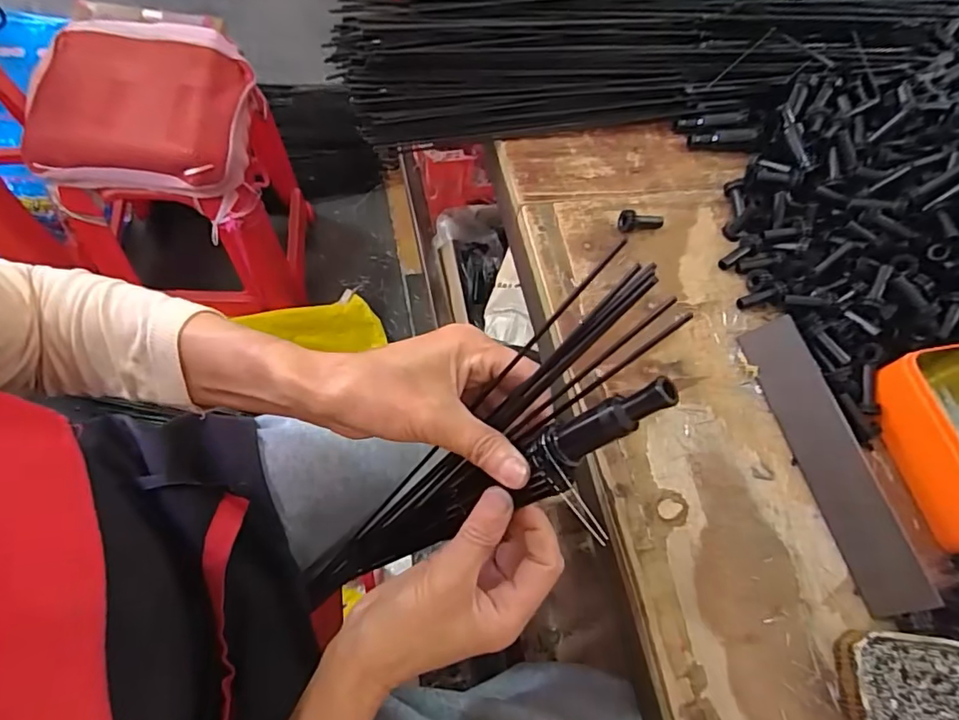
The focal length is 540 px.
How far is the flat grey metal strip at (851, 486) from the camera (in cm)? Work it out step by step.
Opposite edges: (757, 326), (910, 614)
Real span ≈ 23.6 cm
Apparent span = √((910 − 757)² + (614 − 326)²) = 326 px
Depth = focal length × real span / apparent span = 540 × 23.6 / 326 = 39.1 cm
